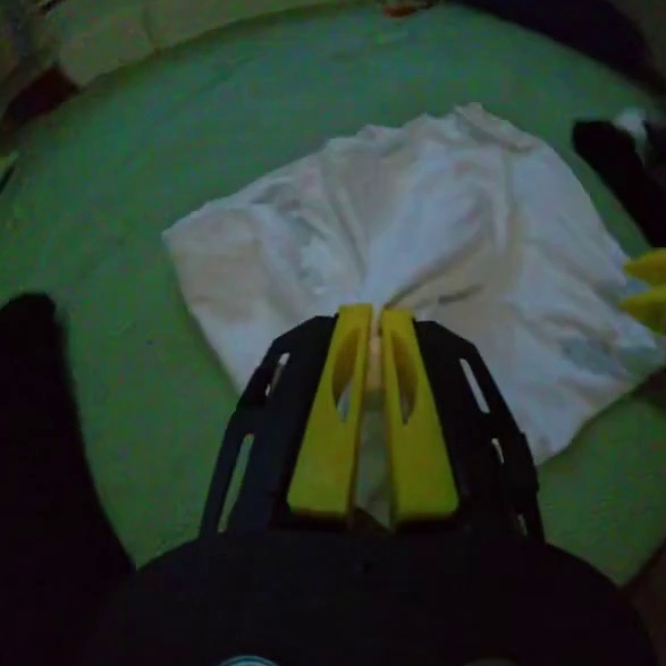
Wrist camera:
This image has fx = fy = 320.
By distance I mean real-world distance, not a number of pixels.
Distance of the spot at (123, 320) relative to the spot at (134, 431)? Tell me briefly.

About 13.1cm.

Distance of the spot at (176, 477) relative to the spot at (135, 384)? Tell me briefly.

About 10.7cm.

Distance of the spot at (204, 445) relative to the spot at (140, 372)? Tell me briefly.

About 11.1cm.

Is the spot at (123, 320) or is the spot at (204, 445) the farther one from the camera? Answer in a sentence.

The spot at (123, 320) is farther.

